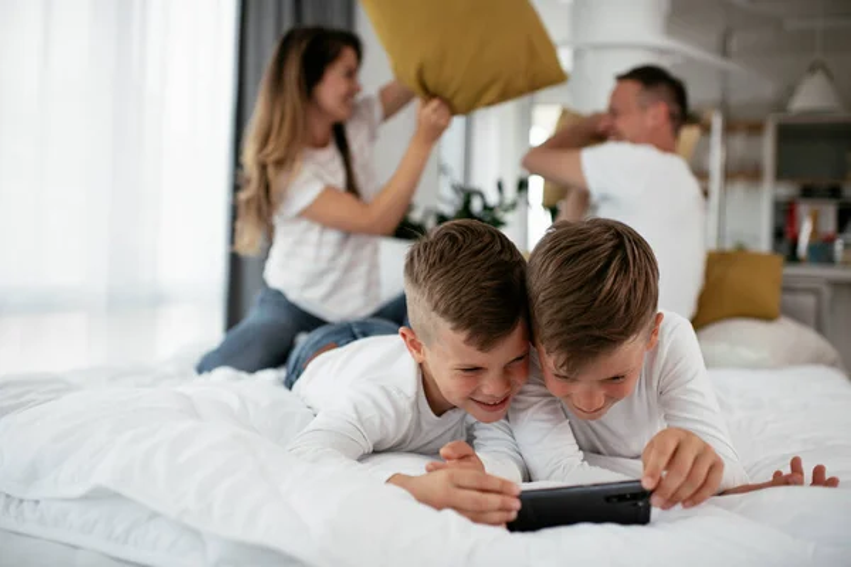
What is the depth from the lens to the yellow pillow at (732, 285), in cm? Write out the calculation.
Opposite edges: (698, 298), (781, 297)
Real span across the view ≈ 27.1 cm
Span in pixels = √((781 − 698)² + (298 − 297)²) = 83 px
Focal length ≈ 840 px
Depth = focal length × real span / span in pixels = 840 × 27.1 / 83 = 274.3 cm
